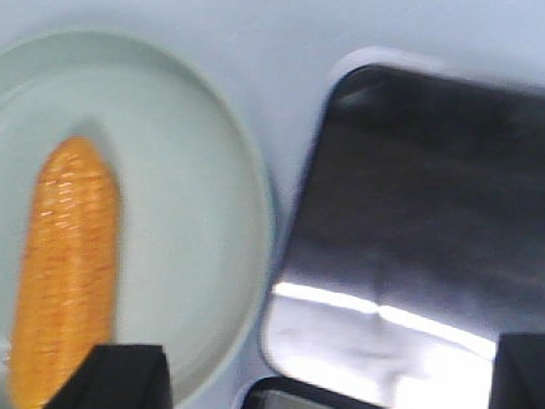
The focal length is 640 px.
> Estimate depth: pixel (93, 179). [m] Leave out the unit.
0.307
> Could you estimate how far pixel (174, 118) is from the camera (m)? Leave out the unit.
0.322
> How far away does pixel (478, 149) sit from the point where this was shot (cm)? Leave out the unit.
26.0
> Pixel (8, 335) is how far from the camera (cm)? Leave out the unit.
35.0
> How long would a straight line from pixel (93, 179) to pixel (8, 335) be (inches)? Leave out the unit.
4.2
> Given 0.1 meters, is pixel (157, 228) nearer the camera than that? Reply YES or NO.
NO.
